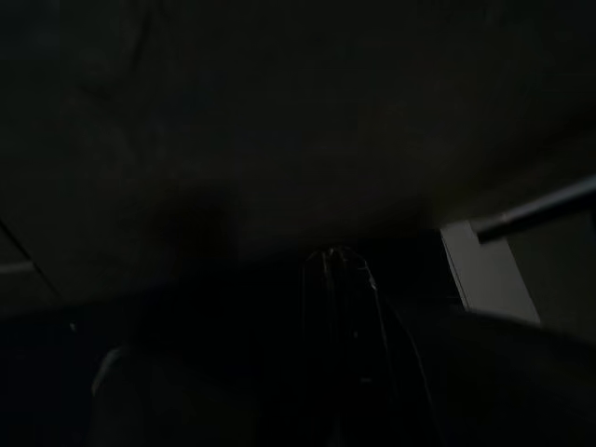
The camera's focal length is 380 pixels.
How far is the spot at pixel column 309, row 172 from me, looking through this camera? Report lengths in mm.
The spot at pixel column 309, row 172 sits about 286 mm away.

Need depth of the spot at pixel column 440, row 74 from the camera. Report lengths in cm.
The camera is 20.5 cm from the spot at pixel column 440, row 74.

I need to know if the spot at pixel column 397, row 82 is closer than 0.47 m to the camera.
Yes.

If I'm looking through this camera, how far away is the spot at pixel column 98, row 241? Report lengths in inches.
12.3 in from the camera.

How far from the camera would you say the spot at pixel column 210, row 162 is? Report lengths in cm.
The depth is 23.4 cm.

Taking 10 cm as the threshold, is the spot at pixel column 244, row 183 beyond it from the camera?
Yes.

